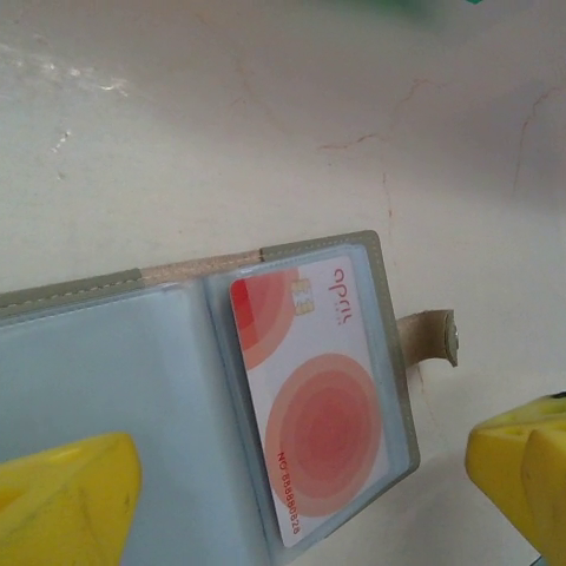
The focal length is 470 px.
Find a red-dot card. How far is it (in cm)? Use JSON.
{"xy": [302, 335], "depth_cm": 15.5}
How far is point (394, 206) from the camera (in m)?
0.211
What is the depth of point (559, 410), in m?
0.149
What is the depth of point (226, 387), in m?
0.136
